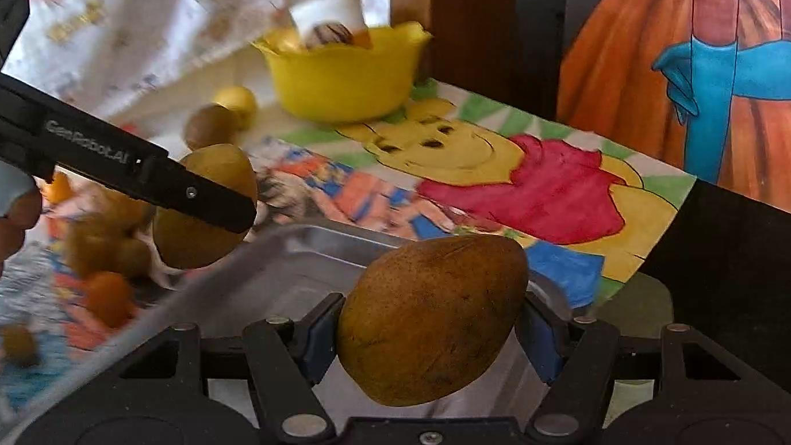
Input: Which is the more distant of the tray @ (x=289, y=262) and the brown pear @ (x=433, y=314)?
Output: The tray.
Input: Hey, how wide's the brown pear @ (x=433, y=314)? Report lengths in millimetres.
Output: 53mm.
